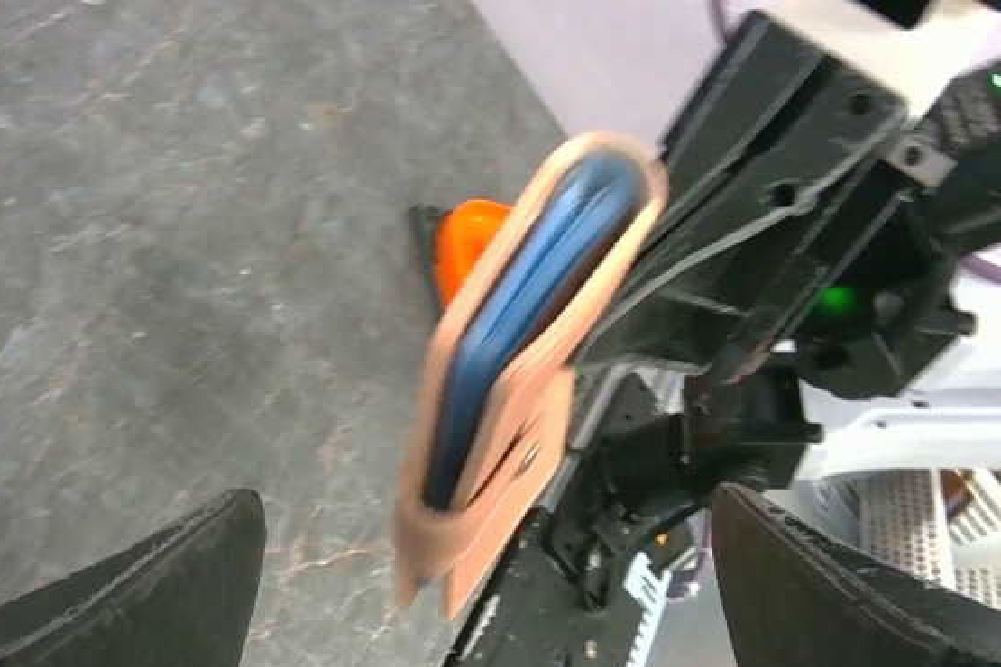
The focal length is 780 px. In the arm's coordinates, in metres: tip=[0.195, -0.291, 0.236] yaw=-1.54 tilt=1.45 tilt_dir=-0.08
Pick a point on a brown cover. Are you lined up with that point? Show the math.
Brown cover: at (451, 539)
Going straight down, the gripper lands at: (473, 508)
Offset right in the image ≈ 0.002 m
Offset up in the image ≈ -0.004 m
Image right, in the arm's axes = (cos(yaw), sin(yaw)) = (cos(-1.54), sin(-1.54)) = (0.031, -1.000)
Image up, in the arm's axes = (-sin(yaw), cos(yaw)) = (1.000, 0.031)
Move = offset right × image right + offset up × image up = 0.002 × (0.031, -1.000) + (-0.004) × (1.000, 0.031) = (-0.004, -0.002) m
Goal = tip + move = (0.195, -0.291) + (-0.004, -0.002) = (0.191, -0.293) m
Length of the move = √((-0.004)² + (-0.002)²) = 0.004 m
Lined up (within 0.02 m)? 0.004 < 0.02, so yes
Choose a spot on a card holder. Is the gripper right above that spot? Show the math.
Card holder: at (531, 300)
Going straight down, the gripper lands at: (473, 508)
Offset right in the image ≈ -0.014 m (as if seen from straight overhead; perspective puts the point's pixel right of the landing spot)
Offset up in the image ≈ 0.023 m
Image right, in the arm's axes = (cos(yaw), sin(yaw)) = (cos(-1.54), sin(-1.54)) = (0.031, -1.000)
Image up, in the arm's axes = (-sin(yaw), cos(yaw)) = (1.000, 0.031)
Move = offset right × image right + offset up × image up = -0.014 × (0.031, -1.000) + 0.023 × (1.000, 0.031) = (0.023, 0.015) m
Goal = tip + move = (0.195, -0.291) + (0.023, 0.015) = (0.218, -0.276) m
Length of the move = √(0.023² + 0.015²) = 0.027 m
Lined up (within 0.02 m)? 0.027 ≥ 0.02, so no
